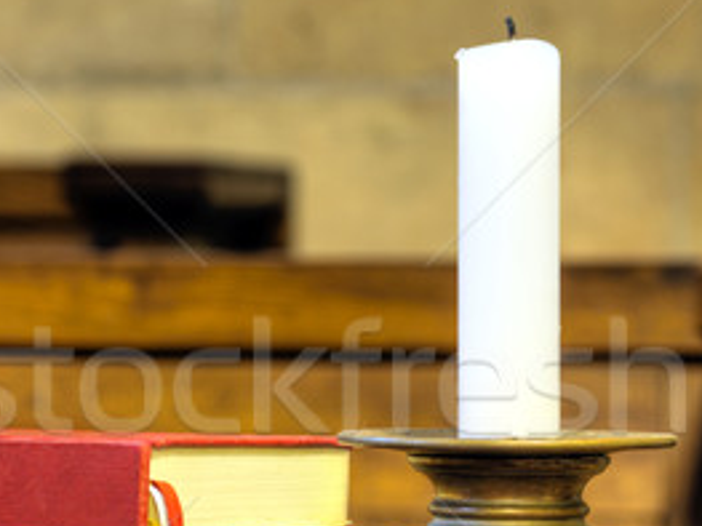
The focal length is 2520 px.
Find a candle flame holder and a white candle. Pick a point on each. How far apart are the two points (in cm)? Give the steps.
Candle flame holder: at (508, 484), depth ~ 98.0 cm
White candle: at (508, 241), depth ~ 98.0 cm
Gap across the image ~ 9.4 cm
Depth gap = 98.0 - 98.0 = 0.0 cm
Distance = sqrt(gap across the image**2 + depth gap**2) = sqrt(9.4**2 + 0.0**2) = 9.4 cm
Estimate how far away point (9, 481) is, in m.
0.968
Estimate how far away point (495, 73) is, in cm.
98.8
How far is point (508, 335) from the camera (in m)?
0.979
